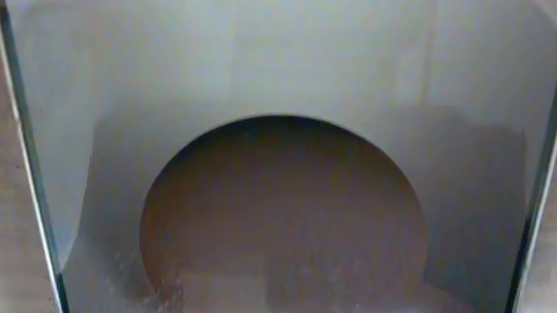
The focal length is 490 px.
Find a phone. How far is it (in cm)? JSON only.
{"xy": [291, 75], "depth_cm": 6.8}
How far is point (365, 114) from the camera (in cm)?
7.0
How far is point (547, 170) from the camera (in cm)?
7.8
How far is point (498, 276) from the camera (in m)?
0.083
